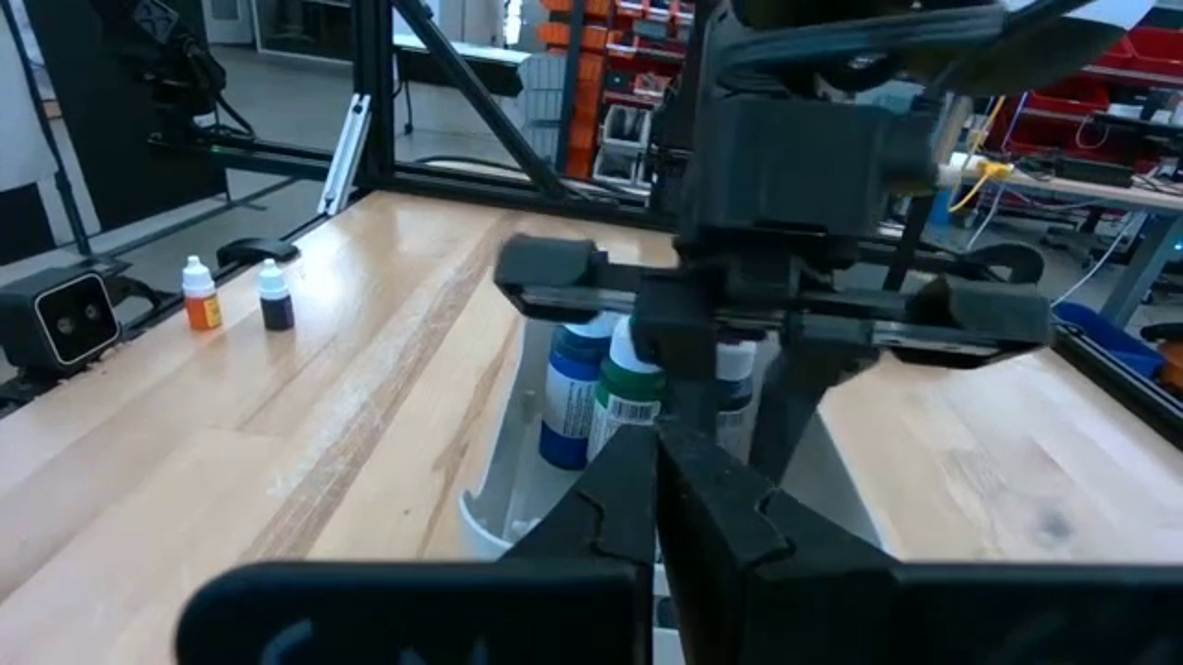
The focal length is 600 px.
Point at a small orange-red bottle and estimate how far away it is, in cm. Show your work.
Pixel: (204, 311)
Endpoints: (193, 255), (206, 330)
Apparent size = √((206 − 193)² + (330 − 255)²) = 76 px
Physical size ≈ 5.0 cm
Distance = focal length × physical size / apparent size = 600 × 5.0 / 76 = 39.5 cm
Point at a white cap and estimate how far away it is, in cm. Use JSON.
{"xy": [272, 285], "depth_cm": 39.9}
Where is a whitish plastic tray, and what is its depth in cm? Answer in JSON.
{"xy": [524, 488], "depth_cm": 30.4}
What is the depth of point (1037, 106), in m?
3.492
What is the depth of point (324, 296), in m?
0.465
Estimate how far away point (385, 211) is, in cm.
65.8
